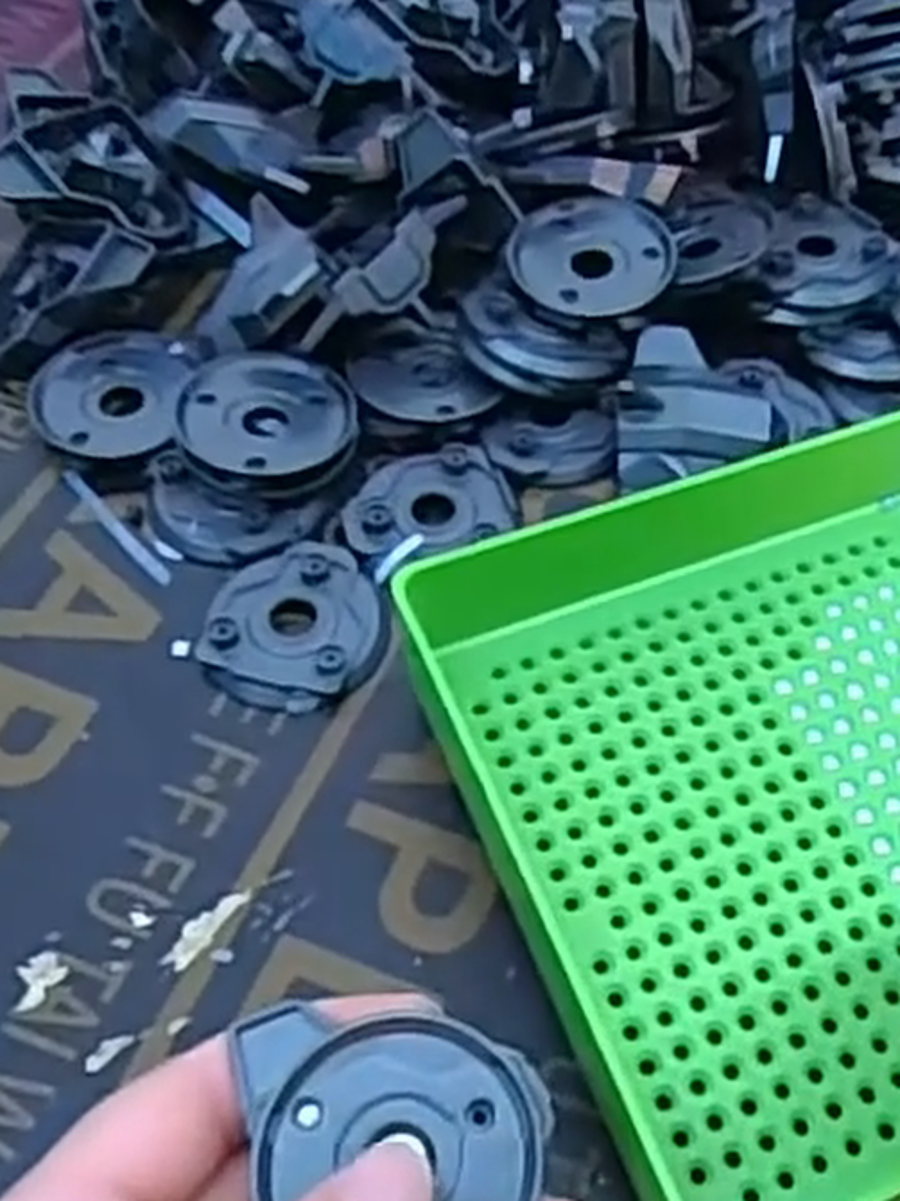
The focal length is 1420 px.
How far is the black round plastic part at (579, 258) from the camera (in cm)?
37.4
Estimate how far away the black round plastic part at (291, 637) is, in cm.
32.5
